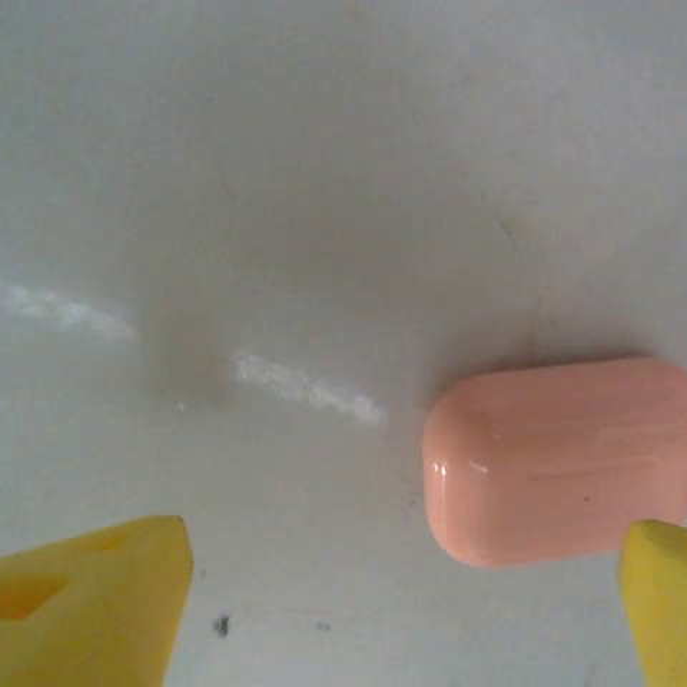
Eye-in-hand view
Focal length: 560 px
<question>Along the viewing direction, how far away is the charging case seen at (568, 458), in millimetres?</question>
<answer>approximately 108 millimetres</answer>
<question>To point the jaws dead-on at the charging case, how much should they move horizontally and vertically in the gripper frame, in millimetres?</question>
<answer>right 31 millimetres, up 4 millimetres</answer>
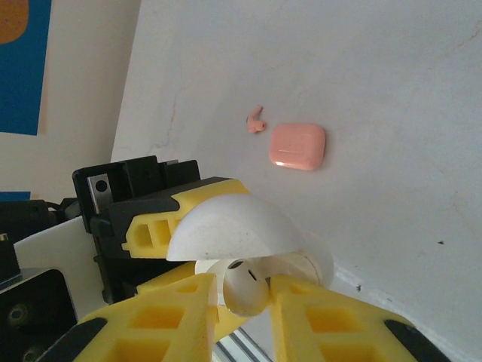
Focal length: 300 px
<question>Along the viewing direction, how far away is the white earbud seen at (245, 288), in millimetres?</question>
<answer>approximately 86 millimetres</answer>
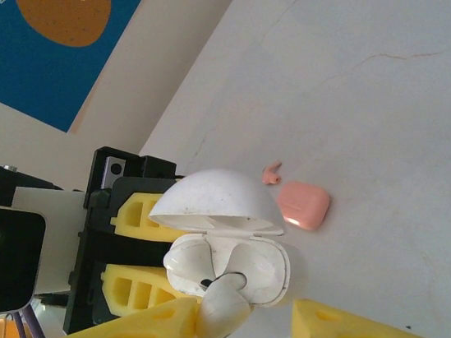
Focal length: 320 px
<question>Along the viewing direction, how far away is the shut case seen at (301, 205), in millimetres?</question>
<answer>approximately 325 millimetres</answer>
